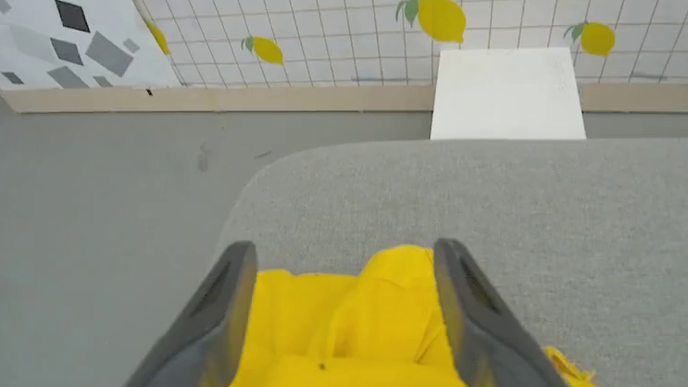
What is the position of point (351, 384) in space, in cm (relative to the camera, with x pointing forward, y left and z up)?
(18.7, -0.3, -8.0)

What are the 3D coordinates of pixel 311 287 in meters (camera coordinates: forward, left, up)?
(0.258, 0.019, -0.054)

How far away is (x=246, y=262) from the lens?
0.330 ft

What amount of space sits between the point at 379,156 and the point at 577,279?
0.599 feet

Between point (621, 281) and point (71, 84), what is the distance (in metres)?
1.18

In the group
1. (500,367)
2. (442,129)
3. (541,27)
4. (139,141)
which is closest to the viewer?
(500,367)

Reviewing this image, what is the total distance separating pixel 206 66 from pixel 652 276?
2.927ft

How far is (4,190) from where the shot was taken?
1029mm

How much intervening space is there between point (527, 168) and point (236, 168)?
2.275 feet

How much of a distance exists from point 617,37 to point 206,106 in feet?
2.66

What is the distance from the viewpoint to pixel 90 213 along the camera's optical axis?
3.069 ft

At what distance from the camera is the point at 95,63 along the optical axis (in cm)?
100.4

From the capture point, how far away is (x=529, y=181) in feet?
1.12

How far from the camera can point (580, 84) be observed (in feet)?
2.76

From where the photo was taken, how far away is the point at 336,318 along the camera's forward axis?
0.721ft

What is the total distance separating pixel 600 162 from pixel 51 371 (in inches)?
32.89

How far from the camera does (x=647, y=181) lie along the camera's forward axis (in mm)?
325

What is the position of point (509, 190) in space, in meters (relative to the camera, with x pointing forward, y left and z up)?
(0.340, -0.121, 0.002)

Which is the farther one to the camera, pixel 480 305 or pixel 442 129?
pixel 442 129

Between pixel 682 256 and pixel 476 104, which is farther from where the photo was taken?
pixel 476 104

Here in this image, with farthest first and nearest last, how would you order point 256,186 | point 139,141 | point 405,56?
1. point 139,141
2. point 405,56
3. point 256,186

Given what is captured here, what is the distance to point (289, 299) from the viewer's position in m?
0.25

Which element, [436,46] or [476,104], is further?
[436,46]
